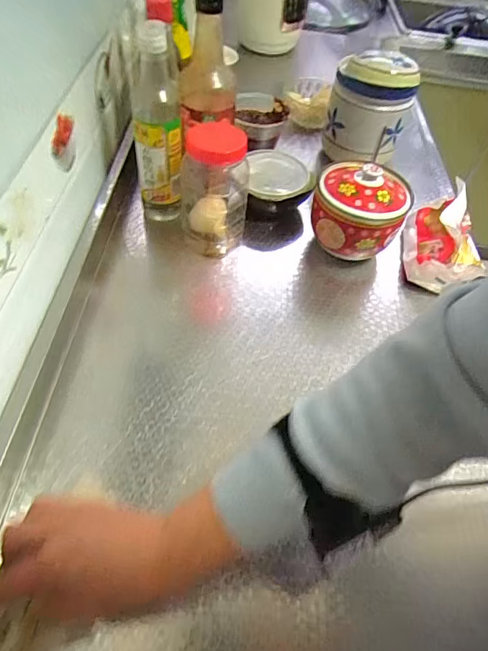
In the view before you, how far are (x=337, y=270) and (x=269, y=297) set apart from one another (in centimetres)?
12.1

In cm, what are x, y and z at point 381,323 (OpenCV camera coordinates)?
(17.5, -0.2, 56.1)

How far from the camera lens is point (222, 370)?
1.631 feet

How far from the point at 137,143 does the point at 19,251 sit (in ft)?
0.80

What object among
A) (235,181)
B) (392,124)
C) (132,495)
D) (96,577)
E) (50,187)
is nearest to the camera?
(96,577)

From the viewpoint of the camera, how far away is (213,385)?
1.591ft

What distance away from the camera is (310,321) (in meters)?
0.56

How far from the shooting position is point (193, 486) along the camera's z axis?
0.42 m

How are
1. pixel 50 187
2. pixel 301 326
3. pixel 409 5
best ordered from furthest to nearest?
pixel 409 5
pixel 301 326
pixel 50 187

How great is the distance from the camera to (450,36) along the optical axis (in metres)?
1.16

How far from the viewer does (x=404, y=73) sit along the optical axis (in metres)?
0.63

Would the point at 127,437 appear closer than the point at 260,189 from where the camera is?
Yes

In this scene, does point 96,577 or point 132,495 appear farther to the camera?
point 132,495

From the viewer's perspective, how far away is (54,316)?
0.48m

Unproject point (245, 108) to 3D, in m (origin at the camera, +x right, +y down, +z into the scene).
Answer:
(0.002, -0.375, 0.760)

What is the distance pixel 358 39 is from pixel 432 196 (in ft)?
2.73

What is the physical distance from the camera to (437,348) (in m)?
0.26

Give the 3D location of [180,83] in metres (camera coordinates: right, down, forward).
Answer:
(-0.080, -0.305, 0.555)

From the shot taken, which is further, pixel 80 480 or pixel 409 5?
pixel 409 5

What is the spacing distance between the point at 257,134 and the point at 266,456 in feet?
1.91

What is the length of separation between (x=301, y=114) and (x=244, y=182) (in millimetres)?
287

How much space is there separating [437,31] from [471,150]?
48.0 cm

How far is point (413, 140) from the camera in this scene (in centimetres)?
151.5
